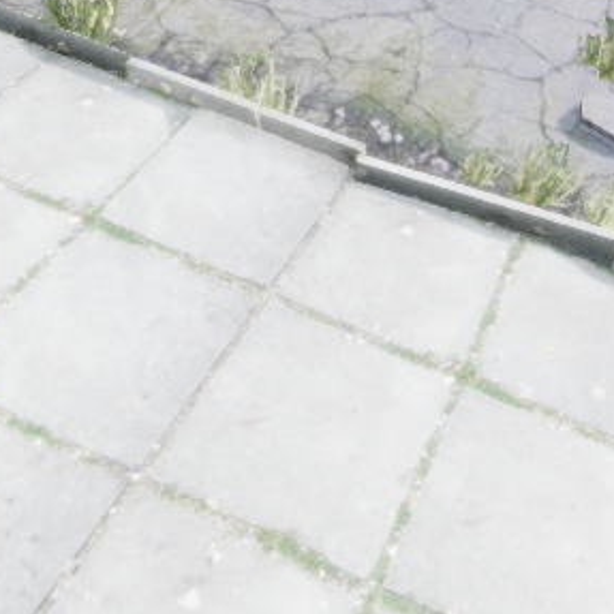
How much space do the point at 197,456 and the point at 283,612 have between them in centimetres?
69

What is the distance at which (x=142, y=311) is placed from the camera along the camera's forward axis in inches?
129

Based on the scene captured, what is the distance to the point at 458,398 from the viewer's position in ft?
9.90

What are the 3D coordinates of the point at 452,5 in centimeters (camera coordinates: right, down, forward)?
(110, -227, 492)

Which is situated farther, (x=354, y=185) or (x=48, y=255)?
(x=354, y=185)

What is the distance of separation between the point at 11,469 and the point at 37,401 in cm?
29

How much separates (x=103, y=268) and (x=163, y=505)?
1222 millimetres

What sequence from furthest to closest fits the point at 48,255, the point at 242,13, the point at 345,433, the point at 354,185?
the point at 242,13, the point at 354,185, the point at 48,255, the point at 345,433

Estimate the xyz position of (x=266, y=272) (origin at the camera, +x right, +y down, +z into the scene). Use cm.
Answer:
(-17, -17, 340)

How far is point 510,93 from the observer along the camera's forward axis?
4.33 meters

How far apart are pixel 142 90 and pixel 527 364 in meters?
2.75

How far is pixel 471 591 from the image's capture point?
2.52m

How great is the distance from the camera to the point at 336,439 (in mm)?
2912

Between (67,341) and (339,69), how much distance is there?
242cm

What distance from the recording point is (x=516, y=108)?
4236 mm

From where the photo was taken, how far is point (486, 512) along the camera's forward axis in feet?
8.86

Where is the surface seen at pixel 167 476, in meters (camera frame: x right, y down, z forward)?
(-0.51, 0.65, 2.83)

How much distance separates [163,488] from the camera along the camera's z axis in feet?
9.20

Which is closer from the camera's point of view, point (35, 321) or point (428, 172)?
point (35, 321)

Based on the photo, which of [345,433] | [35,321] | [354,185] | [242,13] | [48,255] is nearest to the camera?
[345,433]

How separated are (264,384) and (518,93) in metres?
2.68

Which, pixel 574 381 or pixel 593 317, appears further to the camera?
pixel 593 317

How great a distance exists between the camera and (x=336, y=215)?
3.66m
